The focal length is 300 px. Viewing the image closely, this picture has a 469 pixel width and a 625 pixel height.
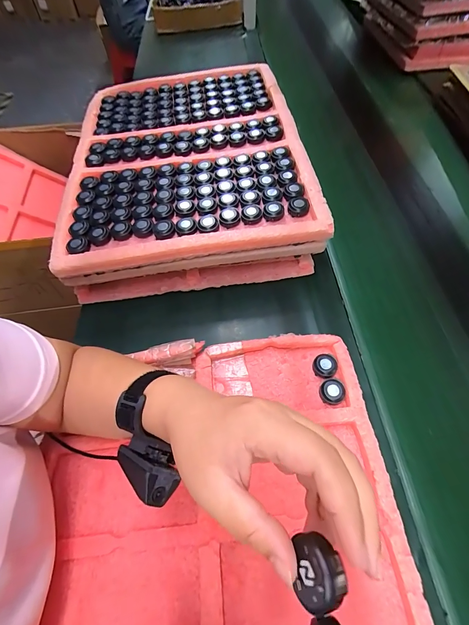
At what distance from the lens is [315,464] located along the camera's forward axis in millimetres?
138

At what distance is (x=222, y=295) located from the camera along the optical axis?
0.467 meters

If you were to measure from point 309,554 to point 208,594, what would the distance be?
0.652ft

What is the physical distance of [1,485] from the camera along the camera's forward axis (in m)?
0.230

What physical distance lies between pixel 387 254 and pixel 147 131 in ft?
1.612

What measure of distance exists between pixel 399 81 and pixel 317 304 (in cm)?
86.9

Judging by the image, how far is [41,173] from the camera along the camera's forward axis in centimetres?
90.3

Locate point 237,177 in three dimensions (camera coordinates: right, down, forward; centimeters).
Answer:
(0.5, -20.7, 45.3)

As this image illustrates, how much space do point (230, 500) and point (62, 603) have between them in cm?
26.8

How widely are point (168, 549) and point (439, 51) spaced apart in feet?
4.182

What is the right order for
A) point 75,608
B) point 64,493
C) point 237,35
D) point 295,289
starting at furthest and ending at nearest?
point 237,35 > point 295,289 > point 64,493 > point 75,608

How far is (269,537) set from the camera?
145 millimetres

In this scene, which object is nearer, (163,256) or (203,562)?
(203,562)

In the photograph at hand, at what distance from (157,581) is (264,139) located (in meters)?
0.612

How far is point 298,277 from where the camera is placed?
46.8 cm

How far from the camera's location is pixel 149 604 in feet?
0.907

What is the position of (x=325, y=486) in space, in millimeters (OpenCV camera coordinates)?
(41, 79, 134)

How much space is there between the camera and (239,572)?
0.931 ft

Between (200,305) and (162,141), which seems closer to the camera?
(200,305)

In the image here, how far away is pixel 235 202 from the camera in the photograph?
42.5 cm

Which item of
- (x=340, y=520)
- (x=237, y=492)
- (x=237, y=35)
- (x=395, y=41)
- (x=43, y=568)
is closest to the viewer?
(x=340, y=520)

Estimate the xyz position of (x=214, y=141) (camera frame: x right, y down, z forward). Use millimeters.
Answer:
(-34, -299, 518)
